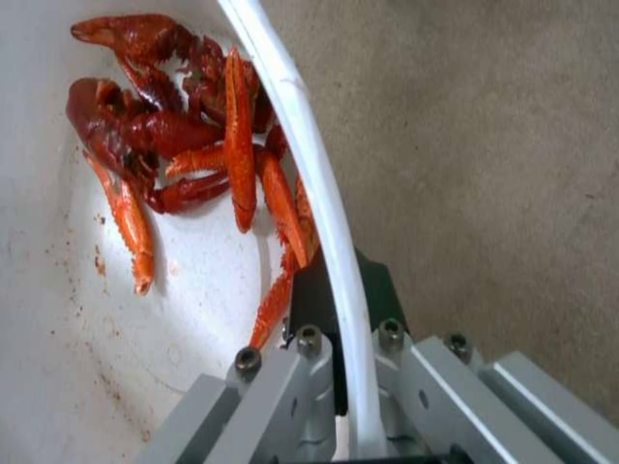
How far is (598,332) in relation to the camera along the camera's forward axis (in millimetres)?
561

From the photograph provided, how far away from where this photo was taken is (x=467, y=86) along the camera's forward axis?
23.60 inches

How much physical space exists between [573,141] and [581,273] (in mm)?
177

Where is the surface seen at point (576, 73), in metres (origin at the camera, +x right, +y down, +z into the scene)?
(0.450, -0.203, 0.526)

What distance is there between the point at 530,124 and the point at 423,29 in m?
0.24

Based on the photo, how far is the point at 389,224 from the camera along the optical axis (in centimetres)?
70.1

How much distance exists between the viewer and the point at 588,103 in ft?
1.72

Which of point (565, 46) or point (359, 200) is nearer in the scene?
point (565, 46)

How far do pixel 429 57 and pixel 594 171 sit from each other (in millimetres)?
320

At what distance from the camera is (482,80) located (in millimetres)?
588

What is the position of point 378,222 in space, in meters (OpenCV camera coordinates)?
(0.155, -0.019, 0.712)

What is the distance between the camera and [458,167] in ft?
2.05

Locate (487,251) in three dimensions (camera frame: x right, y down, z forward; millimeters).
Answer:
(352, 26, 622)

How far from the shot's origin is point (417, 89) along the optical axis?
0.64 meters

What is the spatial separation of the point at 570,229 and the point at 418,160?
27.9 centimetres

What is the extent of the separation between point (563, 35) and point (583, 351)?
1.385 ft

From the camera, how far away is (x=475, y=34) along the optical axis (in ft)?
1.92

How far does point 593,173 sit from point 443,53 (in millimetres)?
300

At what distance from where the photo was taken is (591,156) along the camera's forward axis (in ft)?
1.75

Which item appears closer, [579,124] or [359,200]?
[579,124]
